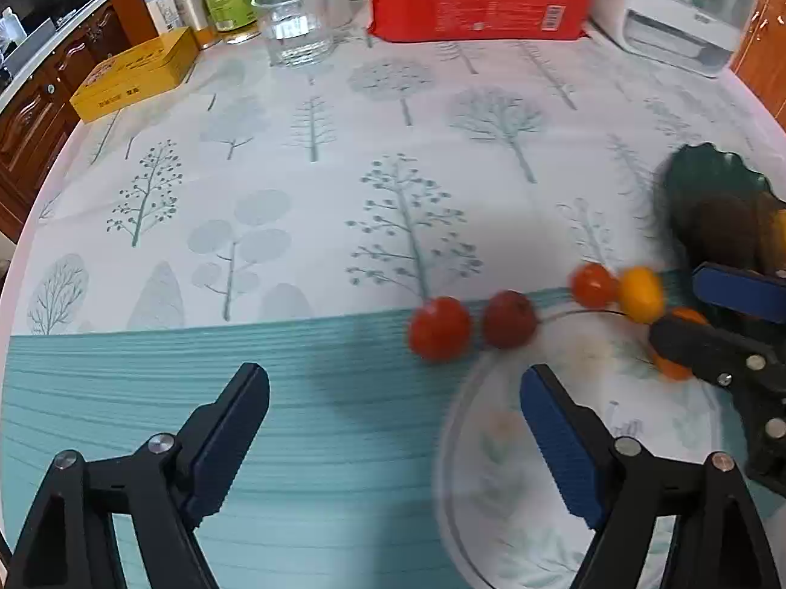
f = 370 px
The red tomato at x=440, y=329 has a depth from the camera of 19 centimetres.
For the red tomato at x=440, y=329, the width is 3 centimetres.
